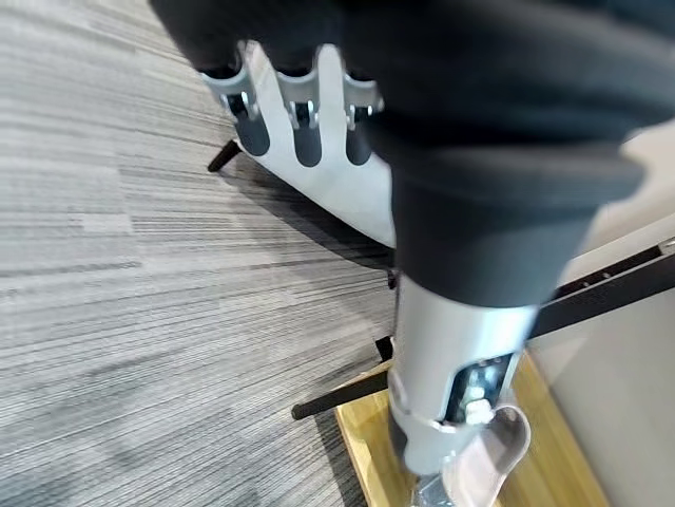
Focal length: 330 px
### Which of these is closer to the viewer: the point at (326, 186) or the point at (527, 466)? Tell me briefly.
The point at (527, 466), I think.

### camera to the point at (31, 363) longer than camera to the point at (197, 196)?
No.

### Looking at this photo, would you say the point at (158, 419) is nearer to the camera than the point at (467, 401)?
No.

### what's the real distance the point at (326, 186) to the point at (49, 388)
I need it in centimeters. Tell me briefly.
Roughly 54.0 cm in a straight line.

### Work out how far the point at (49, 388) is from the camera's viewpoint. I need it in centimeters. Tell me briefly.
Roughly 43.7 cm.

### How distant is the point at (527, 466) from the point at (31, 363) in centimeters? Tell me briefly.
Around 74.1 cm.

